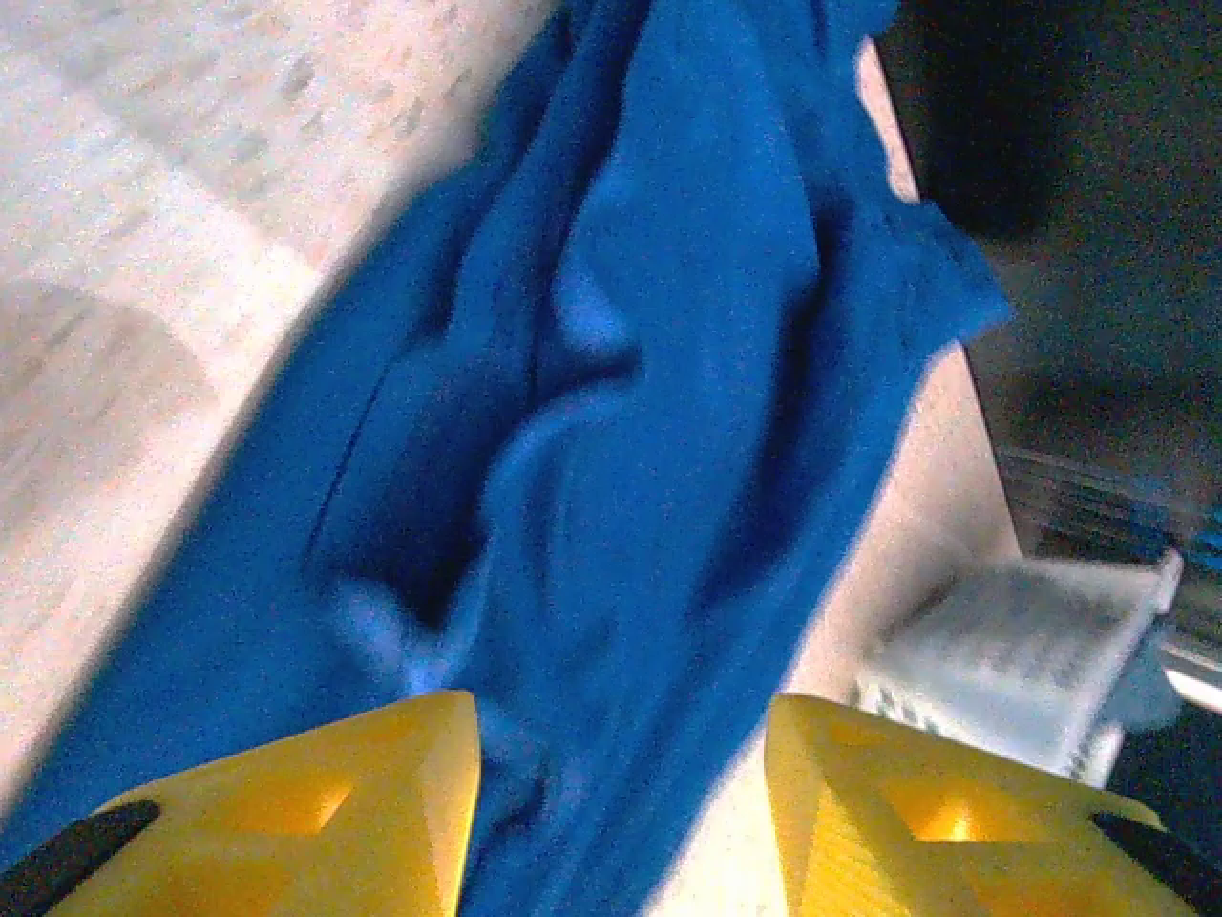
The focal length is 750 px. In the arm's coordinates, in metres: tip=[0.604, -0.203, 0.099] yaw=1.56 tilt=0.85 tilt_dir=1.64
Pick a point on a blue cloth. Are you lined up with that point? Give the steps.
Blue cloth: pixel (558, 472)
Where the gripper would land, going straight down: (317, 528)
Error right in the picture ≈ 0.054 m
Error up in the picture ≈ -0.004 m
Picture right, in the arm's axes = (cos(yaw), sin(yaw)) = (cos(1.56), sin(1.56)) = (0.011, 1.000)
Picture up, in the arm's axes = (-sin(yaw), cos(yaw)) = (-1.000, 0.011)
Move = error right × picture right + error up × picture up = 0.054 × (0.011, 1.000) + (-0.004) × (-1.000, 0.011) = (0.005, 0.054) m
Goal = tip + move = (0.604, -0.203) + (0.005, 0.054) = (0.609, -0.149) m
Distance to move = √(0.005² + 0.054²) = 0.054 m
Lined up (within 0.02 m)? 0.054 ≥ 0.02, so no
